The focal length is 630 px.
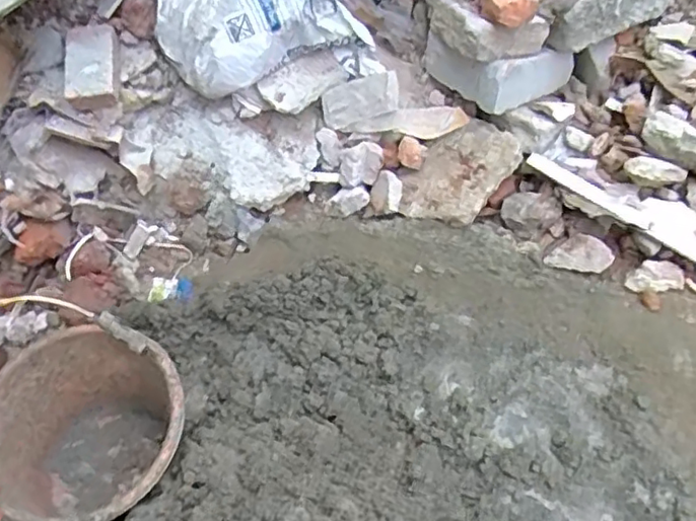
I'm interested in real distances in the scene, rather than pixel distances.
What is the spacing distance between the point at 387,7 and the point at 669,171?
572mm

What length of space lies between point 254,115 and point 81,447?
620mm

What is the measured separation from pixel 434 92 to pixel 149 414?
75.8 cm

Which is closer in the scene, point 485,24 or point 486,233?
point 485,24

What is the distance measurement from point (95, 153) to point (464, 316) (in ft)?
2.31

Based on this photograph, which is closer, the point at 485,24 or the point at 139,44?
the point at 485,24

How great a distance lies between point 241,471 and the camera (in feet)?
2.81

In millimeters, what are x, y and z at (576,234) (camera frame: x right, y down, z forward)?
(379, -46, 1055)

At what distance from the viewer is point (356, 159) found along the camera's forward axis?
115.2 centimetres

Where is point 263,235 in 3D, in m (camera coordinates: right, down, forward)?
(-0.156, -0.049, 1.167)

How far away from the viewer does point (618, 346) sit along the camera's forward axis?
1.00m

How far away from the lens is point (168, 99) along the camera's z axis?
1127mm

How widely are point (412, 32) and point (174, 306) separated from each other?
65.9 centimetres

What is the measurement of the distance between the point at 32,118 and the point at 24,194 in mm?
136

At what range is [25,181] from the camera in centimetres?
111.3

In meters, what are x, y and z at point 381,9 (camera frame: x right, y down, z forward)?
(0.064, -0.477, 1.157)

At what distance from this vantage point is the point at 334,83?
3.813 feet

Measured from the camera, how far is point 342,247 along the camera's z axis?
1154mm

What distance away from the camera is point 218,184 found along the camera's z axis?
1.14 meters

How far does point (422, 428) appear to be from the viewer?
1.00 m
